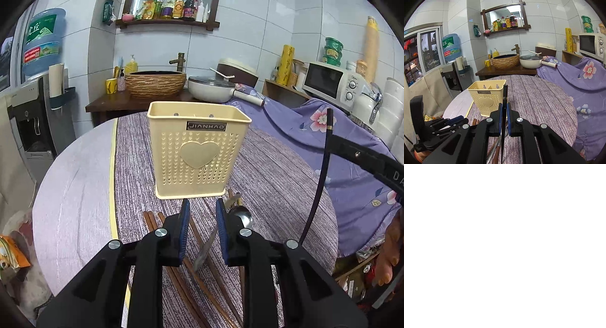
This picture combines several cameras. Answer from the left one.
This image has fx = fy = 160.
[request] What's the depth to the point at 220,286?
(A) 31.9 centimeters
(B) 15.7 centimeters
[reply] (B) 15.7 centimeters
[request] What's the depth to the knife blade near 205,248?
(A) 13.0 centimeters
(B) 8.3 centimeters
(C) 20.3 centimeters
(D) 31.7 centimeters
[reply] (C) 20.3 centimeters
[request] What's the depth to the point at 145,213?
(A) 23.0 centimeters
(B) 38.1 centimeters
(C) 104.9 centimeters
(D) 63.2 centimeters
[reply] (A) 23.0 centimeters
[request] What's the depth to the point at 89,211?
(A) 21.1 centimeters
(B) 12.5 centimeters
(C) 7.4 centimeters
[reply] (A) 21.1 centimeters
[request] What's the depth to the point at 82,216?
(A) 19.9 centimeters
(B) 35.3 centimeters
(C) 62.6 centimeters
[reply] (A) 19.9 centimeters
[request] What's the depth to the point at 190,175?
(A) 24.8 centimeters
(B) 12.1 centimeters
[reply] (A) 24.8 centimeters
